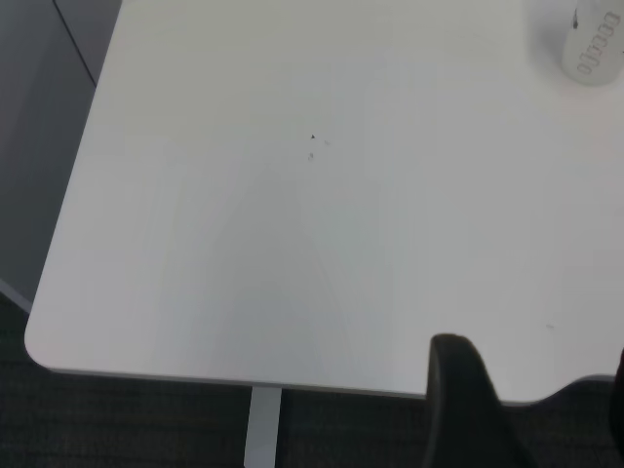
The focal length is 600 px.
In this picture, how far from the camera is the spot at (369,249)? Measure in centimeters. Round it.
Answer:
52
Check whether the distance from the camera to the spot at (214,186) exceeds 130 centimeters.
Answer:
no
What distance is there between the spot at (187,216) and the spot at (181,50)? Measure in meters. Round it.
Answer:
0.19
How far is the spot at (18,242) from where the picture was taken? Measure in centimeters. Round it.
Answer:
94
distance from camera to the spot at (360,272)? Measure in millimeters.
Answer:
512
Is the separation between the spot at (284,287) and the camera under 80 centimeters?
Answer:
yes
